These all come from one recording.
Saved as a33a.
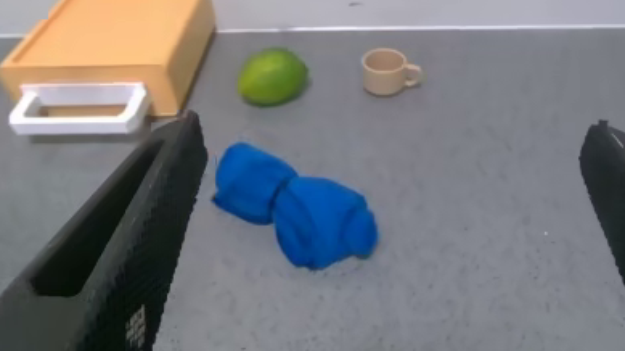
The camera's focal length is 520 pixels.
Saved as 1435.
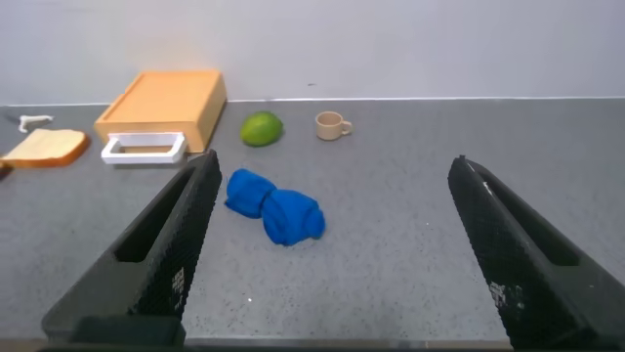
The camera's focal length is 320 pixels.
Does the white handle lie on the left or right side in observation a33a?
Left.
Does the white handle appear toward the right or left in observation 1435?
Left.
